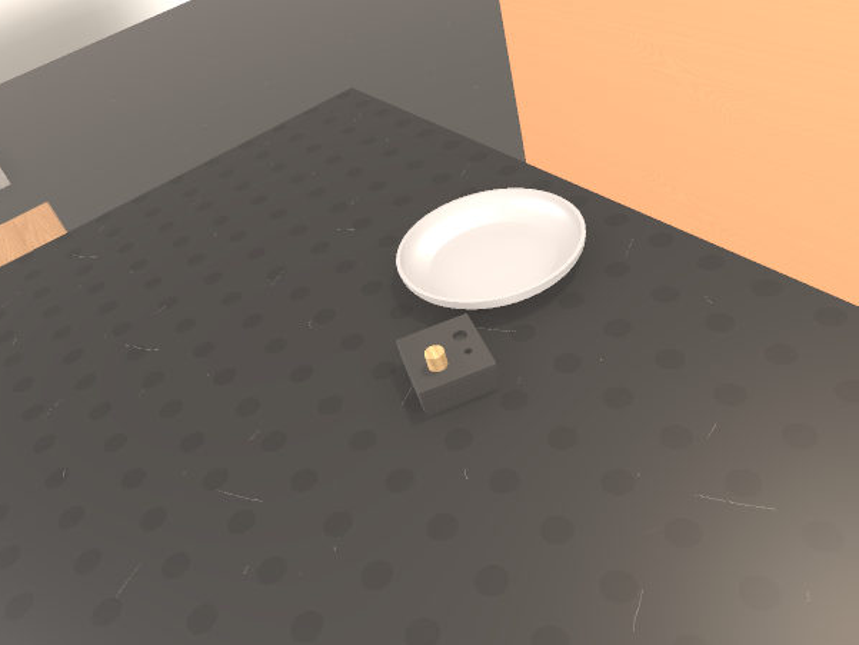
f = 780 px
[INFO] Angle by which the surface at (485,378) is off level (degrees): 90
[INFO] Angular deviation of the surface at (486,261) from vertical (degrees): 90
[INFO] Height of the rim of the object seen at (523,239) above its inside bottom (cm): 2
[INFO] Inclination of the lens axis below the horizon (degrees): 39
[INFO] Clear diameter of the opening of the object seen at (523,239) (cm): 16
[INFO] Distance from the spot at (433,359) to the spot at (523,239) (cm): 19
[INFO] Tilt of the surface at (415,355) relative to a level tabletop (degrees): 0
